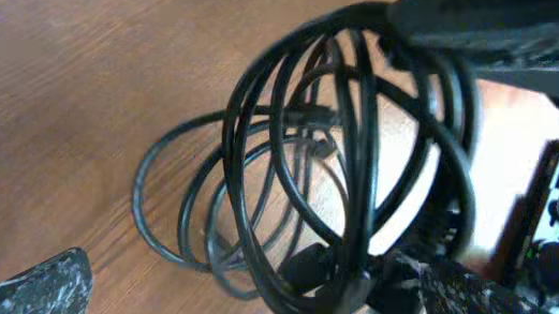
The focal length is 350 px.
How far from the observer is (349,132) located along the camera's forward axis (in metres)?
0.111

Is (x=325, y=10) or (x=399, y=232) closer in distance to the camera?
(x=399, y=232)

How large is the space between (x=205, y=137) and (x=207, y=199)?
6.4 centimetres

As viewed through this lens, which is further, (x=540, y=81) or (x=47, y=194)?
(x=47, y=194)

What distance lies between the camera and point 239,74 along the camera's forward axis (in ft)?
1.275

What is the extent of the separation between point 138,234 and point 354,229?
25.5cm

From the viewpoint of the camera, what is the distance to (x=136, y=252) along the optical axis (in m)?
0.305

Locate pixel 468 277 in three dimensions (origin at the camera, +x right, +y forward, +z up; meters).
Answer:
(0.043, 0.081, -0.027)

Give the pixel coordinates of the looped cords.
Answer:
(366,168)

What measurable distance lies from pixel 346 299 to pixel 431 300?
2.7 centimetres

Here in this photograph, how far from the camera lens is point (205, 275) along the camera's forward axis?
0.315 m

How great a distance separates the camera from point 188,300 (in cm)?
30.6

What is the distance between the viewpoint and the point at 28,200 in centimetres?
29.2

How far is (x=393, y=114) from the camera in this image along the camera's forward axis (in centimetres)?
43.2

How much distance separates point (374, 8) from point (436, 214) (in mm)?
73

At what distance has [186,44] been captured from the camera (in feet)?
1.251

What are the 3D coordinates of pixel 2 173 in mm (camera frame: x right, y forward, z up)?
(-243, 293, -14)

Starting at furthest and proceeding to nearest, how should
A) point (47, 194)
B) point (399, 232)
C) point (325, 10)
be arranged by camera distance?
point (325, 10)
point (399, 232)
point (47, 194)
